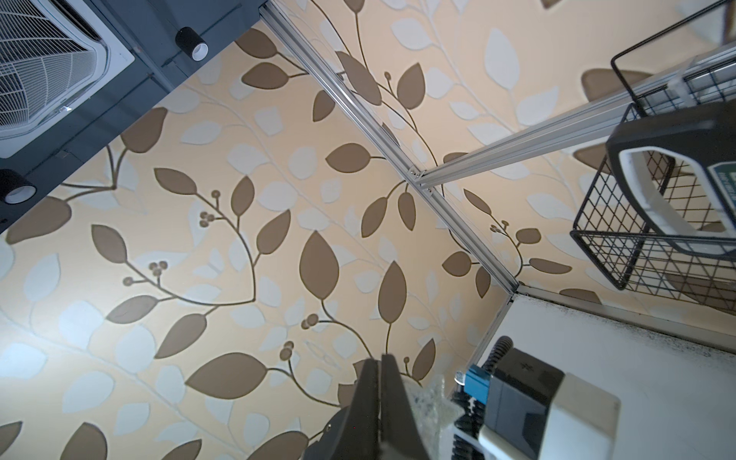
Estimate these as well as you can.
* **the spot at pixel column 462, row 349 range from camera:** 748 mm
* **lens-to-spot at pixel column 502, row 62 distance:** 332 mm
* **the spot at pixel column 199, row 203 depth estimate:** 562 mm
